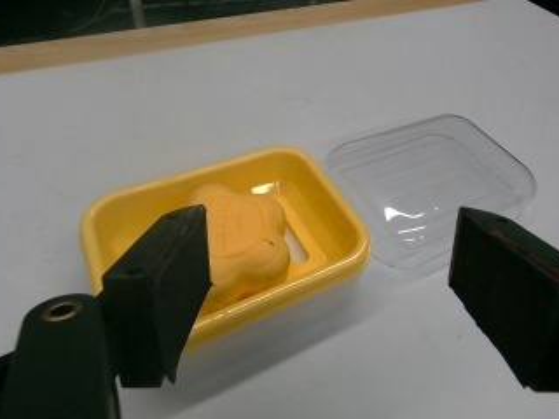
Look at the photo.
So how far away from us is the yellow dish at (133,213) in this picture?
~0.206m

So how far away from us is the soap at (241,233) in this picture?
~0.176m

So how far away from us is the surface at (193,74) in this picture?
~0.340m

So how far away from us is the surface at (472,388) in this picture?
~0.180m

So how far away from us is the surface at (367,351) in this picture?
~0.189m

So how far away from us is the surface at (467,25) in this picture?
~0.451m

